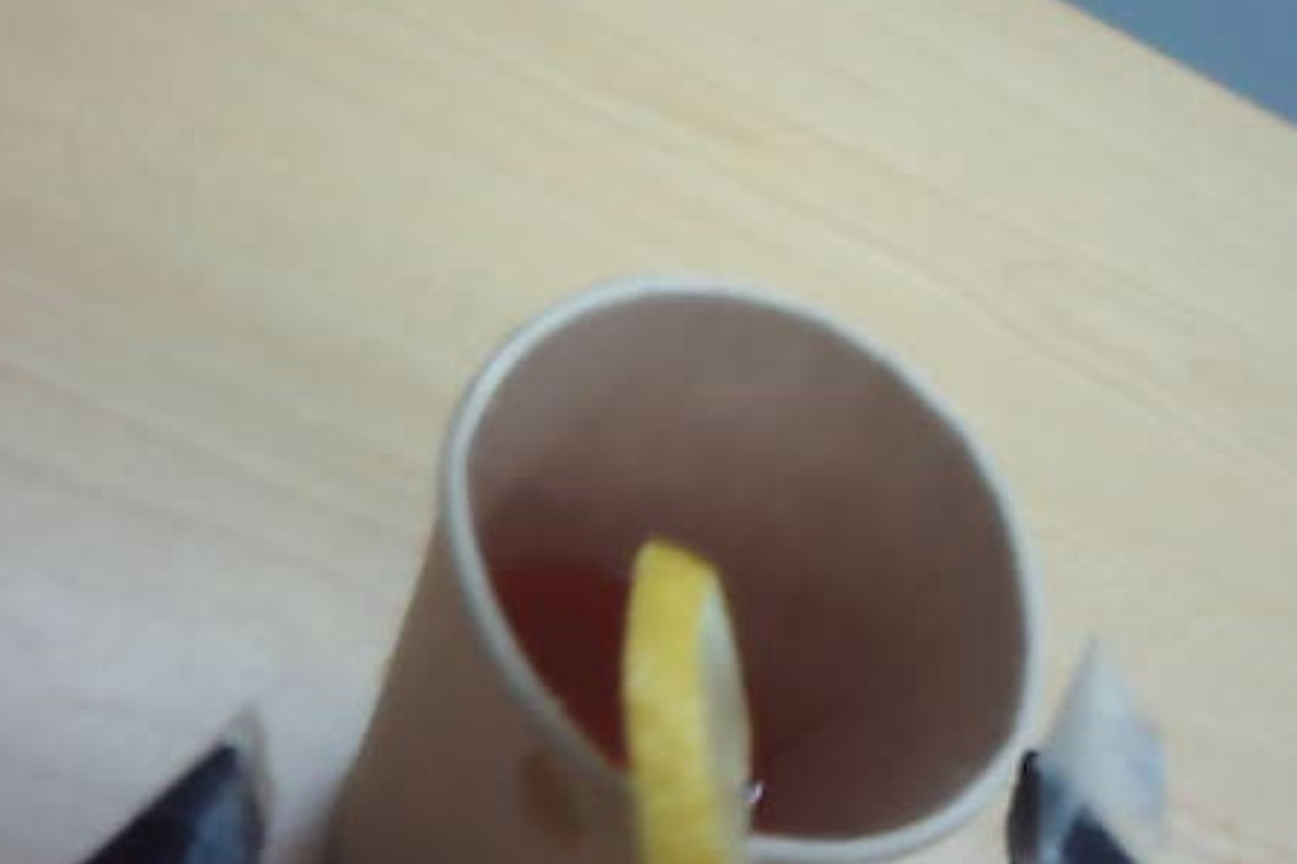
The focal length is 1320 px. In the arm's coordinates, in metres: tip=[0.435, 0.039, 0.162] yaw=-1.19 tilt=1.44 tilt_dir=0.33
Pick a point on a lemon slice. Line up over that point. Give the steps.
Lemon slice: pixel (687, 717)
Where the gripper would land: (601, 834)
Error right in the picture ≈ 0.005 m
Error up in the picture ≈ 0.010 m
Picture right, in the arm's axes = (cos(yaw), sin(yaw)) = (cos(-1.19), sin(-1.19)) = (0.372, -0.928)
Picture up, in the arm's axes = (-sin(yaw), cos(yaw)) = (0.928, 0.372)
Move = error right × picture right + error up × picture up = 0.005 × (0.372, -0.928) + 0.010 × (0.928, 0.372) = (0.011, -0.001) m
Goal = tip + move = (0.435, 0.039) + (0.011, -0.001) = (0.446, 0.038) m
Distance to move = √(0.011² + (-0.001)²) = 0.011 m
Lined up to begin with (within 0.02 m)? 0.011 < 0.02, so yes
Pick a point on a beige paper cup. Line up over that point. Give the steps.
Beige paper cup: pixel (708, 414)
Where the gripper would land: (601, 834)
Error right in the picture ≈ 0.017 m
Error up in the picture ≈ 0.081 m
Picture right, in the arm's axes = (cos(yaw), sin(yaw)) = (cos(-1.19), sin(-1.19)) = (0.372, -0.928)
Picture up, in the arm's axes = (-sin(yaw), cos(yaw)) = (0.928, 0.372)
Move = error right × picture right + error up × picture up = 0.017 × (0.372, -0.928) + 0.081 × (0.928, 0.372) = (0.081, 0.014) m
Goal = tip + move = (0.435, 0.039) + (0.081, 0.014) = (0.516, 0.053) m
Distance to move = √(0.081² + 0.014²) = 0.082 m
Lined up to begin with (within 0.02 m)? 0.082 ≥ 0.02, so no
